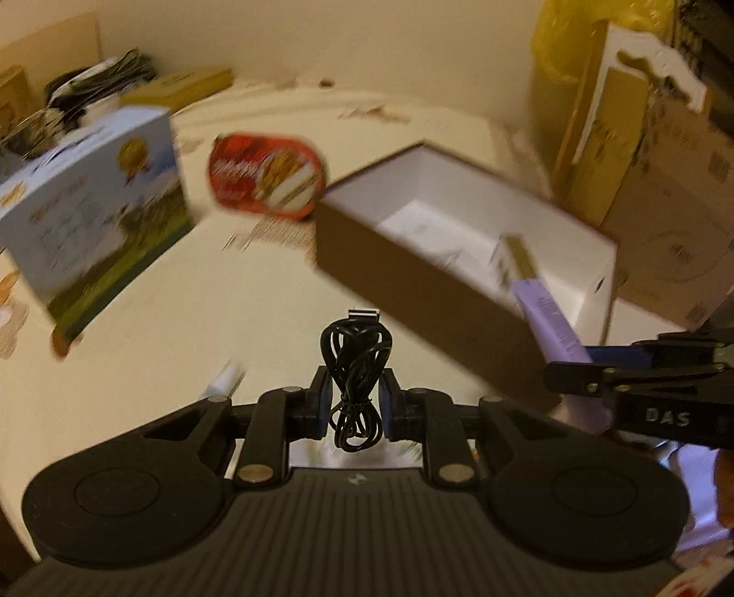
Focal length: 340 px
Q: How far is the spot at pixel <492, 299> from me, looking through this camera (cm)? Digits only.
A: 27.9
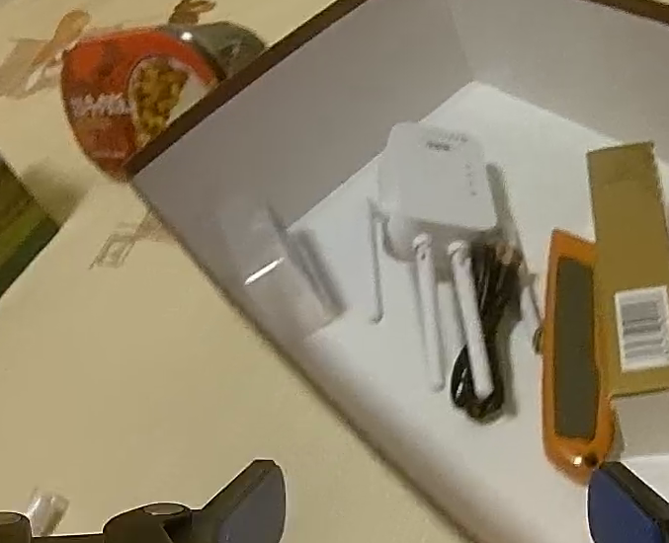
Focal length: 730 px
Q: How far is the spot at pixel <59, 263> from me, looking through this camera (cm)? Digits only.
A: 58.9
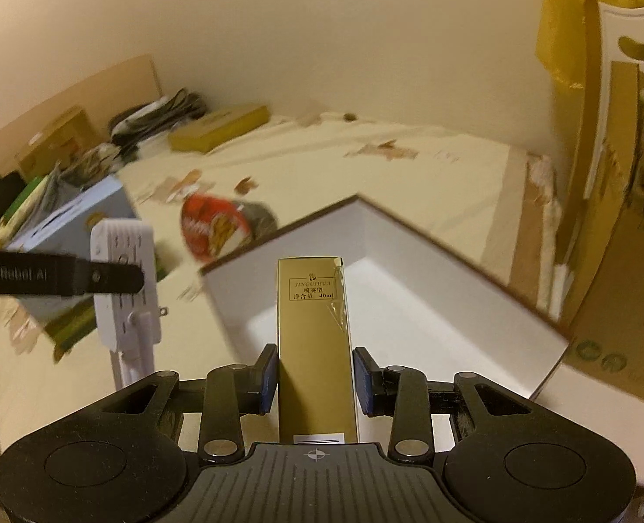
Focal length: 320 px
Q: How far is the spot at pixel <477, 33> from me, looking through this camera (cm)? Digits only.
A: 65.3
